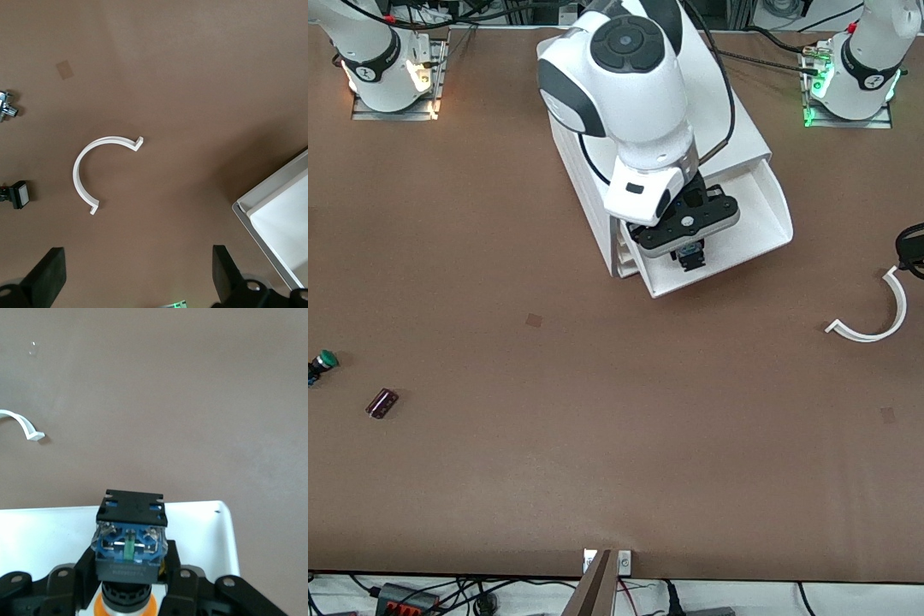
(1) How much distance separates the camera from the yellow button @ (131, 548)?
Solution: 4.7 in
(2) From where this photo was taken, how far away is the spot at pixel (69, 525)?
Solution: 9.8 in
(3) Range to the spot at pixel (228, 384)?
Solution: 17.6 in
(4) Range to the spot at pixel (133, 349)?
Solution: 19.2 in
